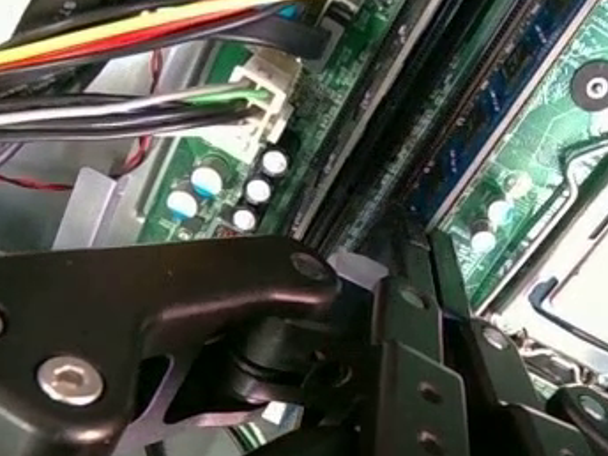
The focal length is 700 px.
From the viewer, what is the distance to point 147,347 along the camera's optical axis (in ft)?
0.295

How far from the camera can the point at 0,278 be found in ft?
0.275

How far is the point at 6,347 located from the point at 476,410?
70 mm

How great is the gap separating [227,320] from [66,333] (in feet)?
0.089

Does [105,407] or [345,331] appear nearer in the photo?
[105,407]

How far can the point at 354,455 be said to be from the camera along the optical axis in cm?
8.5

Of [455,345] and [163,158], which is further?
[163,158]

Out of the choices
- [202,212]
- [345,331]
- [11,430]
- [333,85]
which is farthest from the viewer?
[202,212]

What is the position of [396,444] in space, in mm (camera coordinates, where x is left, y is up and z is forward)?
(-11, -25, 79)

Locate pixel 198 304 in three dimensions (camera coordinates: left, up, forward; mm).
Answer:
(14, -11, 97)

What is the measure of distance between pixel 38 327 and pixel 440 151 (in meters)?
0.113

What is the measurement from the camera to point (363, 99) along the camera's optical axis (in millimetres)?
160

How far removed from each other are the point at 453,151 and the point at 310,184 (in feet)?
0.116

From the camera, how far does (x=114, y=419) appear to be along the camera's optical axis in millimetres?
72

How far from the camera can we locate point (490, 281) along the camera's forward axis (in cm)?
18.6

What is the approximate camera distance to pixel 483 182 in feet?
0.575

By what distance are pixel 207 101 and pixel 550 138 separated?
82mm

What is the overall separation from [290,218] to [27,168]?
0.085 m

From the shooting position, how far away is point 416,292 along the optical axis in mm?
125

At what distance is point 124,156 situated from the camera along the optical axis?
200 millimetres

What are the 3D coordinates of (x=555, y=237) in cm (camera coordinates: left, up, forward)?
(-6.4, -0.2, 17.4)

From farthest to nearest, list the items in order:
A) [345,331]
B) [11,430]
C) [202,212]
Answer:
[202,212] → [345,331] → [11,430]

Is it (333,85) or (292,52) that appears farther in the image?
(333,85)
